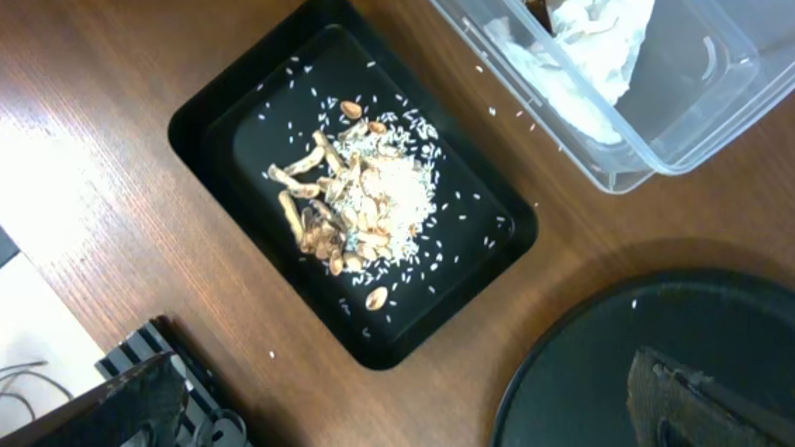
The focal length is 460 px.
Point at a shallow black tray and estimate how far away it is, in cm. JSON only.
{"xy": [322, 58], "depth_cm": 40.8}
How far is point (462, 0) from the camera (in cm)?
40.3
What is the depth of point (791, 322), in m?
0.404
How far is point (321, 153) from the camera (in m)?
0.404
